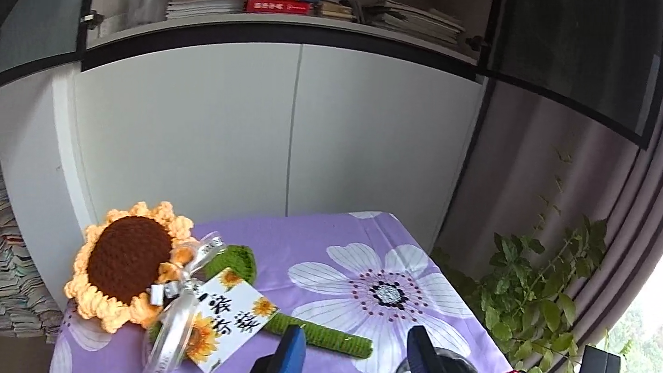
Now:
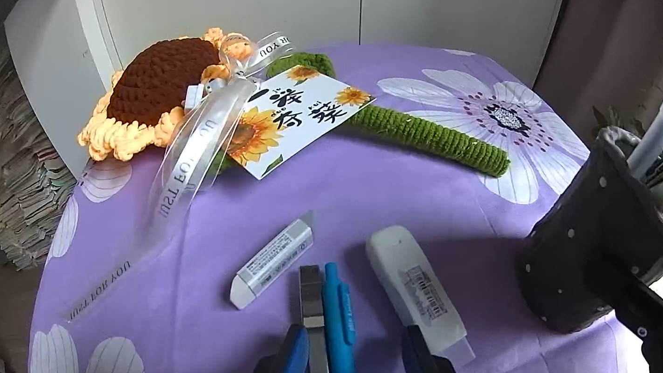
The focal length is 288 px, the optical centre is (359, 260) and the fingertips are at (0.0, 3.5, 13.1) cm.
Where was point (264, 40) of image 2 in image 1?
[202, 241]
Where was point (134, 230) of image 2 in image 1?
out of view
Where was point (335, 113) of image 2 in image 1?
[252, 323]
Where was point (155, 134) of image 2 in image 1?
[130, 314]
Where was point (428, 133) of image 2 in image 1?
[314, 335]
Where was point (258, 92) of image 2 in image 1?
[201, 295]
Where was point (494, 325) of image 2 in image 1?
out of view
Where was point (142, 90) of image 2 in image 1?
[117, 273]
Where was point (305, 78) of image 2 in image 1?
[232, 284]
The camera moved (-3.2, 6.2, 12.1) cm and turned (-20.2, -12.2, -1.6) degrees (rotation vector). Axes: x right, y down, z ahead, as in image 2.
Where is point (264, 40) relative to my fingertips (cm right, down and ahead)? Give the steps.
Match in image 1: (202, 241)
Lens distortion: too large to triangulate
Depth ≈ 19.6 cm
Right of the camera ≈ -8.8 cm
Down from the camera ≈ -20.2 cm
Offset = (right, down, depth) - fingertips = (-8.8, -20.2, 19.6) - (0.0, 3.5, 13.1) = (-8.8, -23.7, 6.5) cm
Between the fingers? no
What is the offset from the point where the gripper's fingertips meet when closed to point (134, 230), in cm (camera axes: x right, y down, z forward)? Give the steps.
Match in image 1: out of view, so can't triangulate
Depth ≈ 16.1 cm
Right of the camera ≈ -16.5 cm
Down from the camera ≈ -2.2 cm
Offset = (right, down, depth) - fingertips = (-16.5, -2.2, 16.1) - (0.0, 3.5, 13.1) = (-16.5, -5.7, 3.0) cm
Between the fingers? no
